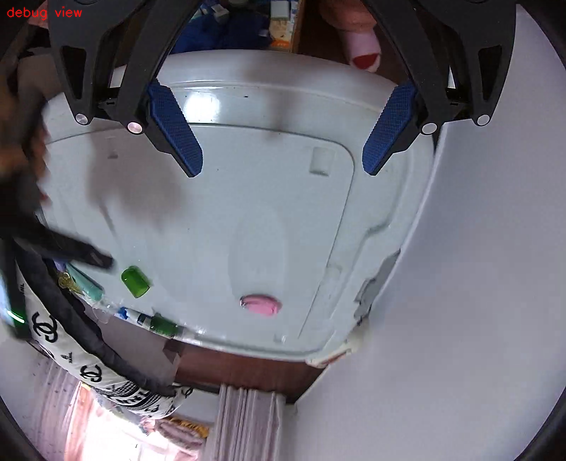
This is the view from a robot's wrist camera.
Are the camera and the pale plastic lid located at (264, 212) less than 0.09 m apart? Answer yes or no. no
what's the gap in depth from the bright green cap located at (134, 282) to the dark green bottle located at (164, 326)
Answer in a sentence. The dark green bottle located at (164, 326) sits 0.057 m further back.
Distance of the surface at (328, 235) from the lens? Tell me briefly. Approximately 0.220 m.
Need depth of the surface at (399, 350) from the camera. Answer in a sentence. The surface at (399, 350) sits about 0.442 m away.
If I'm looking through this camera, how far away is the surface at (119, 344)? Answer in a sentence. The camera is 0.635 m from the surface at (119, 344).
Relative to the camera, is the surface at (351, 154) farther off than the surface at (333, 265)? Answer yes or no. no
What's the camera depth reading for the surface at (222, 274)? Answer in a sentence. It's 0.262 m away.
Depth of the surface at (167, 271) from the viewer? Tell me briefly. 0.269 m or so.
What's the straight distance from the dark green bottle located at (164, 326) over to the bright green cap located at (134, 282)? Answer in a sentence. That's roughly 0.111 m.
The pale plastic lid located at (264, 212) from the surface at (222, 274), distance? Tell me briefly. Approximately 0.105 m.
